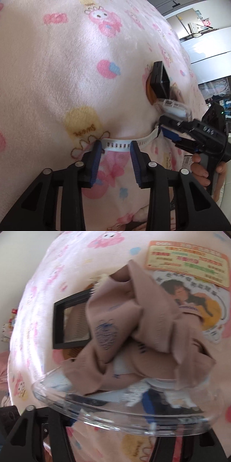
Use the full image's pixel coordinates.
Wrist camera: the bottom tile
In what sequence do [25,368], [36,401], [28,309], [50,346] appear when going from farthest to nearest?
[28,309], [25,368], [36,401], [50,346]

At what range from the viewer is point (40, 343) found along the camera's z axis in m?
0.154

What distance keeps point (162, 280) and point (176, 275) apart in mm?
17

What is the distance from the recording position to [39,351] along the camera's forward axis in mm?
154

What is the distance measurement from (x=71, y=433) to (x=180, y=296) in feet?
0.712

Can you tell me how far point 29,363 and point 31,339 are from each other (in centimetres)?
5.1

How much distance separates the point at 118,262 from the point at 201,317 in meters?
0.106

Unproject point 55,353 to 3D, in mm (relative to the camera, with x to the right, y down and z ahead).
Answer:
(-80, 8, 130)

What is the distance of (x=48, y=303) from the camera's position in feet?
0.511

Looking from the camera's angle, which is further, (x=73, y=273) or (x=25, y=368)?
(x=25, y=368)

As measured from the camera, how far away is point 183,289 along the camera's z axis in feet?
0.241

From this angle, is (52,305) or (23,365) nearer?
(52,305)

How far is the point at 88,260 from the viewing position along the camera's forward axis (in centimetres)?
12.7

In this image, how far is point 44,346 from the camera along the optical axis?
5.76 inches

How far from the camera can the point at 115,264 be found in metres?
0.104

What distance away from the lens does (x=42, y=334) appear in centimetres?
15.3

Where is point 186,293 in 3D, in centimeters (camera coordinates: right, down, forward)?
(6.1, -4.6, 7.2)

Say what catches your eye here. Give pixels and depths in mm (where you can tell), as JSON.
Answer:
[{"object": "cartoon girl", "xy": [190, 275], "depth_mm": 67}, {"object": "black square box", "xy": [71, 323]}]
